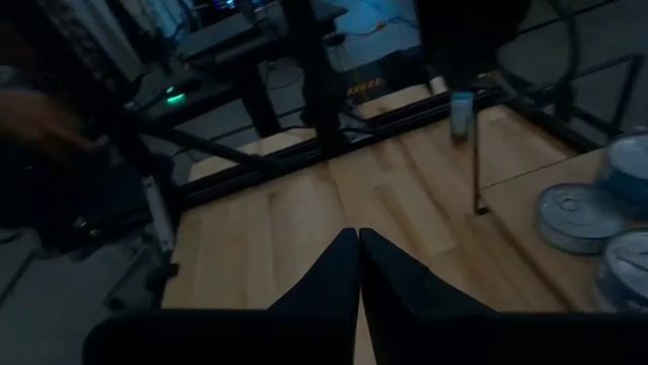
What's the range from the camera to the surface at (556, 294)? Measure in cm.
37.9 centimeters.

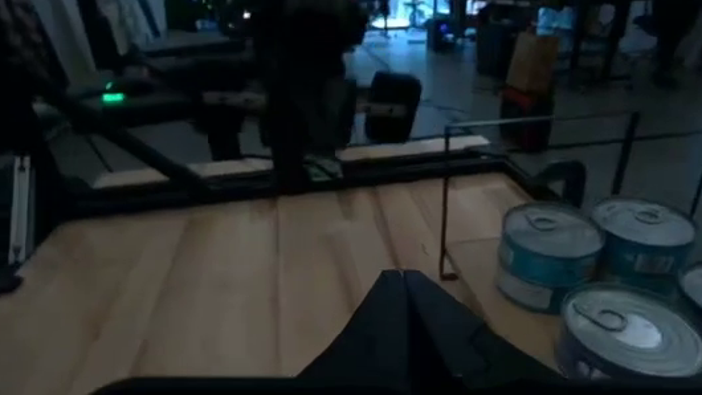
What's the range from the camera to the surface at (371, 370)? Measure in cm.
5.7 centimeters.

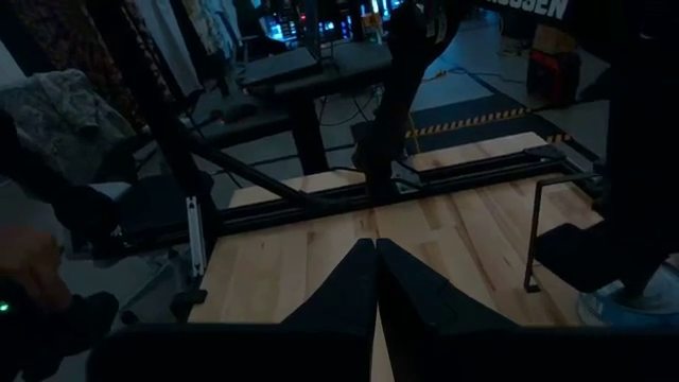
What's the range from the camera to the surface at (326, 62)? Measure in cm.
119.5 centimeters.

